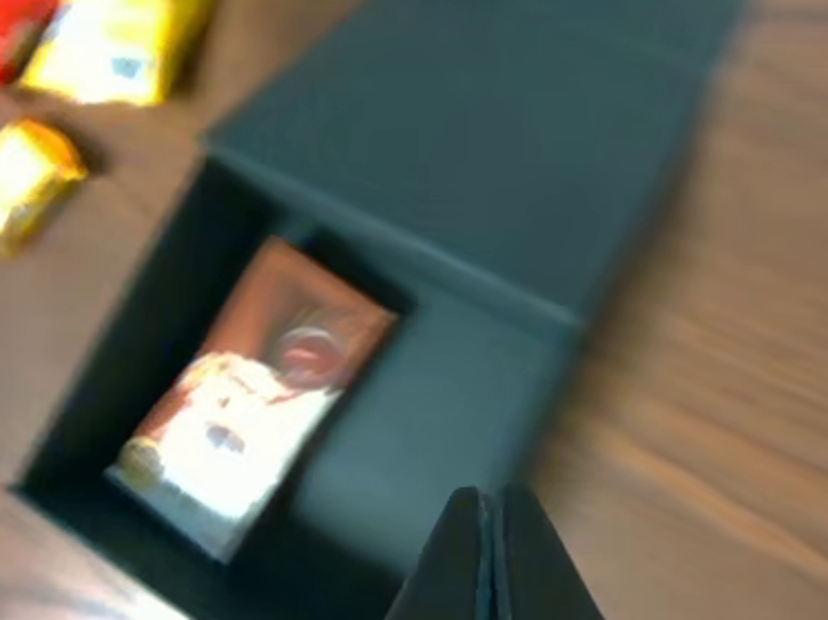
Q1. How long is the brown packet at (202, 466) please? No need to be exact.
A1. 0.15 m

Q2. Could you tell me the width of the brown packet at (202, 466)? No need to be exact.
A2. 0.07 m

Q3. please estimate depth for the yellow packet at (131, 14)
No need to be exact.
A3. 0.42 m

Q4. From this vantage point, how far off is the brown packet at (202, 466)? No need to be exact.
A4. 0.36 m

Q5. Not the pixel distance, the real one: how far is the brown packet at (202, 466) from the yellow packet at (131, 14)? No need to be exact.
A5. 0.27 m

